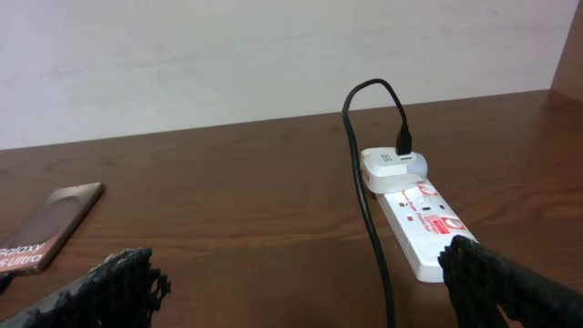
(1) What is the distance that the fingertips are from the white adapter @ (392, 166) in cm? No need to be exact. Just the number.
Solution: 26
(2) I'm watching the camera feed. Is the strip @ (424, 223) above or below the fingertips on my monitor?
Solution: above
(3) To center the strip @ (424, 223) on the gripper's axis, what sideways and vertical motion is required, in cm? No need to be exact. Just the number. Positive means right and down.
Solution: (13, 11)
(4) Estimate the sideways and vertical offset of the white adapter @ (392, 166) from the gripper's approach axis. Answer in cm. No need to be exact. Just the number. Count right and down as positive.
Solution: (11, 7)
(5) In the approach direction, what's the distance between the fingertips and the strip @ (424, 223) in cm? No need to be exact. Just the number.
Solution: 17
